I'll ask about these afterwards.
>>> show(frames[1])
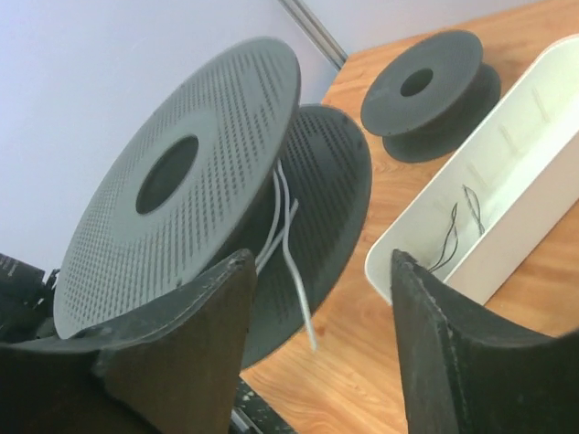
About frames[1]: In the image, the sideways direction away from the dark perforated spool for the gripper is left.
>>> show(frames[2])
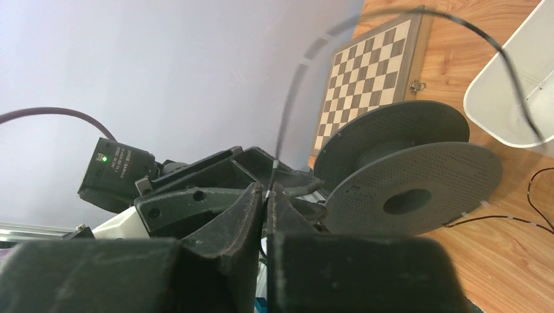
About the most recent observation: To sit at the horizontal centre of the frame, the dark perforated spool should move left.
